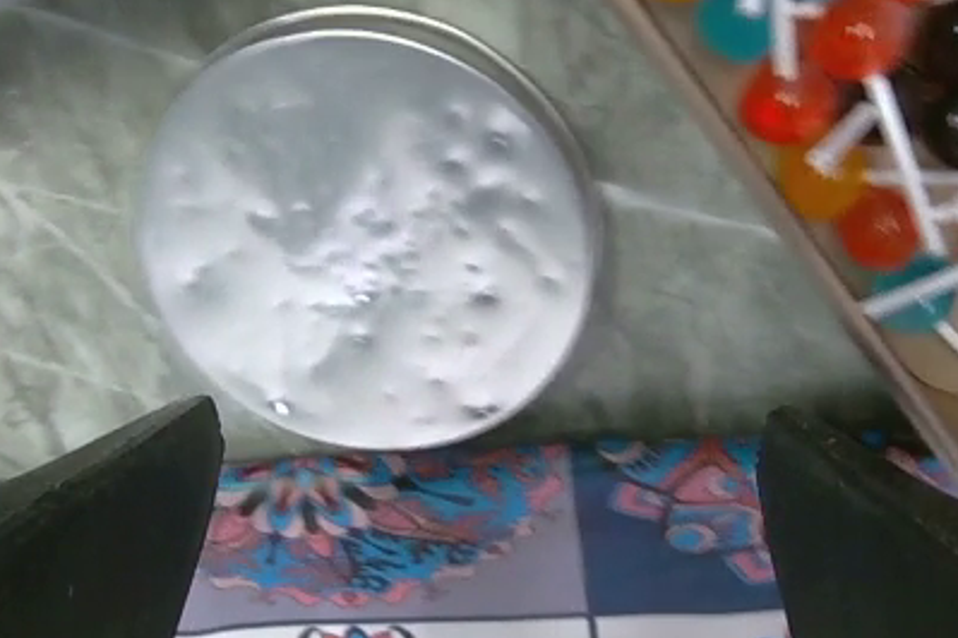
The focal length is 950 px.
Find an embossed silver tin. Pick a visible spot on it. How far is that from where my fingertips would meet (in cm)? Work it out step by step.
Where the fingertips would meet: at (481, 427), depth ≈ 14.9 cm
Embossed silver tin: at (370, 229), depth ≈ 17.0 cm
Forward = object depth − fingertip depth = 17.0 − 14.9 = 2.1 cm
Right of the fingertips ≈ -2.1 cm
Down from the fingertips ≈ -3.3 cm
Distance = √(forward² + right² + down²) = √(2.1² + (-2.1)² + (-3.3)²) = 4.4 cm
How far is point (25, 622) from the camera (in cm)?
9.3
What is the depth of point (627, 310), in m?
0.187
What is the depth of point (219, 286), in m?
0.177
